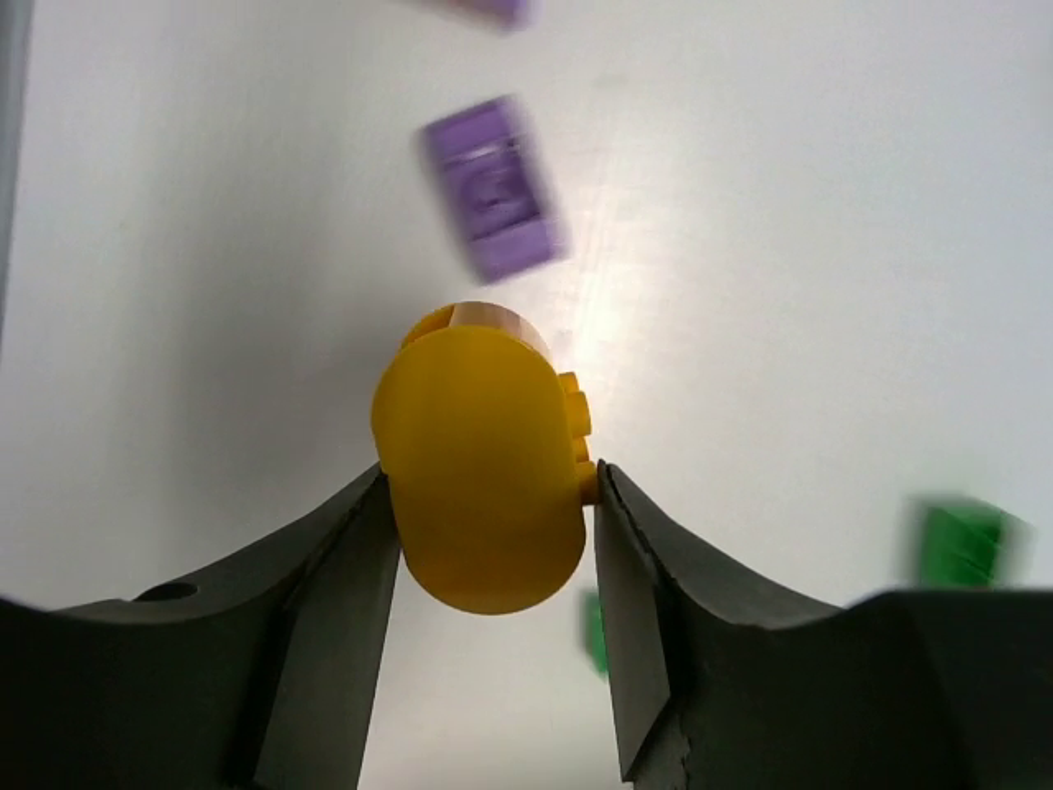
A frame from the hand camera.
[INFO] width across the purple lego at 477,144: 31 millimetres
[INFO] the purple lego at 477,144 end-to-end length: 58 millimetres
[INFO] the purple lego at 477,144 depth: 224 millimetres
